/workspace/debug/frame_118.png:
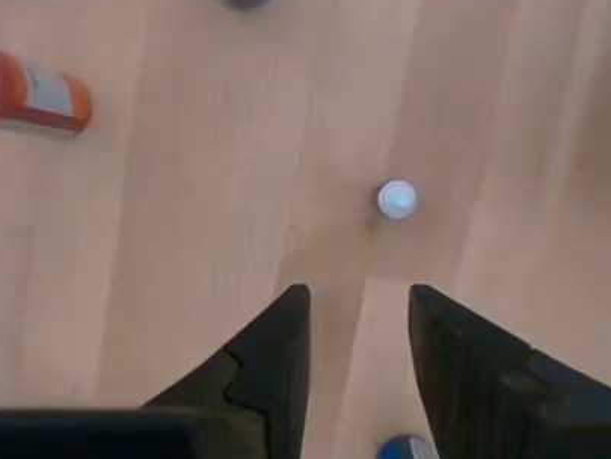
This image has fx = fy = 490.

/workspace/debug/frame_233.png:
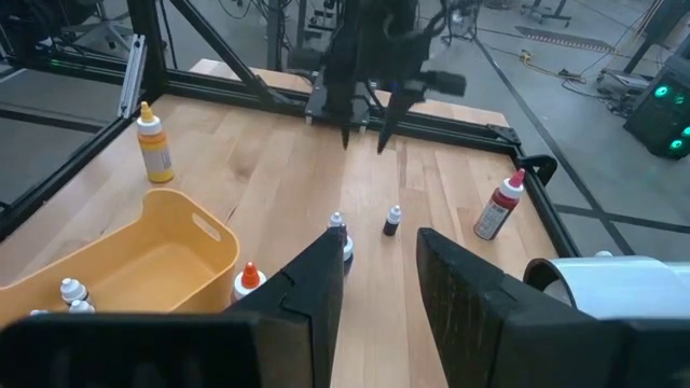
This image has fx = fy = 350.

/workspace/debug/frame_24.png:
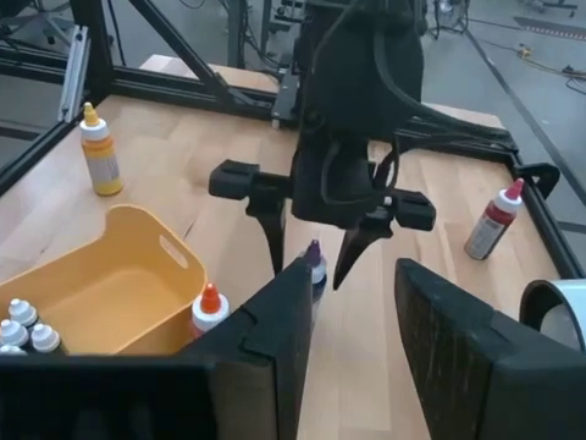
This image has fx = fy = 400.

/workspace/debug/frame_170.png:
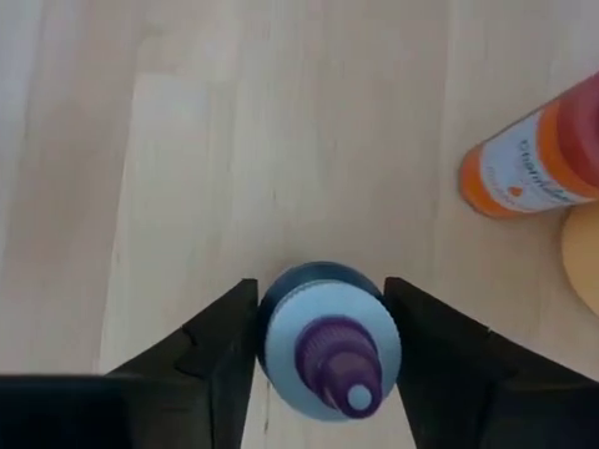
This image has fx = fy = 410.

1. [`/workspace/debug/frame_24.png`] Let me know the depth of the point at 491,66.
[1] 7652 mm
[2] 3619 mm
2
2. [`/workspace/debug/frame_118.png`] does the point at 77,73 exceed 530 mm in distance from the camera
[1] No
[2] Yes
1
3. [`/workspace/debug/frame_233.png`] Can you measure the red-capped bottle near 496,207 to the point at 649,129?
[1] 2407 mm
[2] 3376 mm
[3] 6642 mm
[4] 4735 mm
2
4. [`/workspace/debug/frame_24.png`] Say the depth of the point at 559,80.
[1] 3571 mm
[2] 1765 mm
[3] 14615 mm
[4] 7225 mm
1
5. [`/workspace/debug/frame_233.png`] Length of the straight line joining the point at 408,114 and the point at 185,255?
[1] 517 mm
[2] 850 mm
1
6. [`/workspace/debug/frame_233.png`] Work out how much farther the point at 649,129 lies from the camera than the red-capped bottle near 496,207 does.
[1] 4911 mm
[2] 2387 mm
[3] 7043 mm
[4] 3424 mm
2
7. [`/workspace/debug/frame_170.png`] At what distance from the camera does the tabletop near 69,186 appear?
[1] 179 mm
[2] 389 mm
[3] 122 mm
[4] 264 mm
1
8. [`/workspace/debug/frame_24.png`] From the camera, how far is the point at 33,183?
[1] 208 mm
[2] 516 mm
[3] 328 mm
2
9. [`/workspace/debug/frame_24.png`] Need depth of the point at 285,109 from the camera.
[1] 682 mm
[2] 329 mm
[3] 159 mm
1
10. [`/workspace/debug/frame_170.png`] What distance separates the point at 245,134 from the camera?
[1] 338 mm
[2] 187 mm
2
